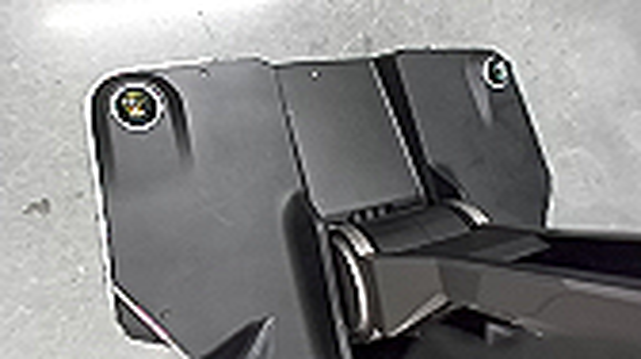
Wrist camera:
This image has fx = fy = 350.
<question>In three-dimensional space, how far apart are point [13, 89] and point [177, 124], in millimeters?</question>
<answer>Looks like 431 mm.</answer>
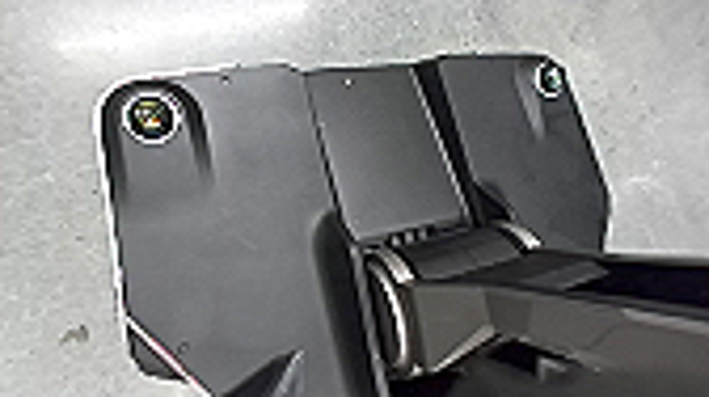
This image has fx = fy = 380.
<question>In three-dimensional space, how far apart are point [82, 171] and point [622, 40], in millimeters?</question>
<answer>Looks like 1342 mm.</answer>
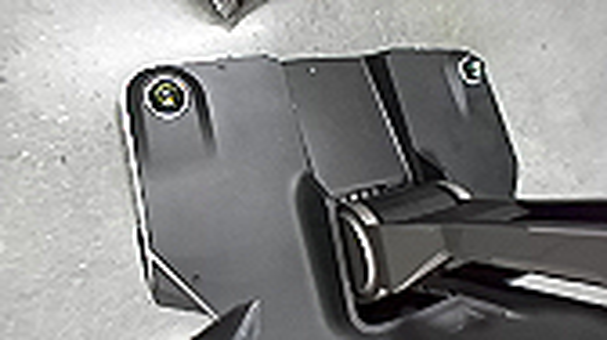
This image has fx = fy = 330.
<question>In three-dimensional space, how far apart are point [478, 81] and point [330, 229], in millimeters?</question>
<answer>Looks like 438 mm.</answer>
